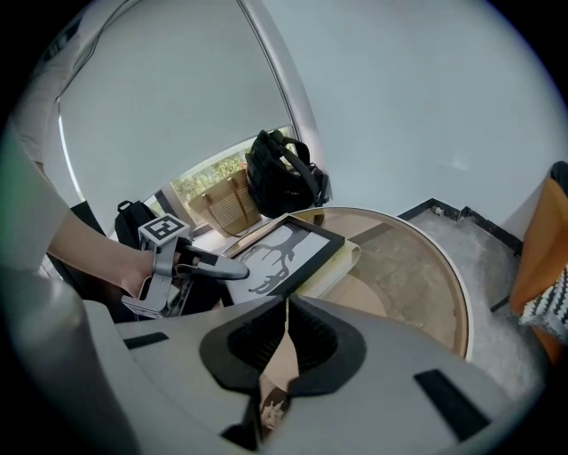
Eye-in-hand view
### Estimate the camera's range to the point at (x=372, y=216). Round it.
about 14 in

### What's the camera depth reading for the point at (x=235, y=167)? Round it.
about 33 in

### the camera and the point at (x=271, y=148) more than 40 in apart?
no

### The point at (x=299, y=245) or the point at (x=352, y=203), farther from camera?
the point at (x=352, y=203)

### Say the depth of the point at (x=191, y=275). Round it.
about 7 in

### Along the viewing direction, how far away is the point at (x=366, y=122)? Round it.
about 19 in

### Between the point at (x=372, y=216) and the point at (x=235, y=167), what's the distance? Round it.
about 33 in

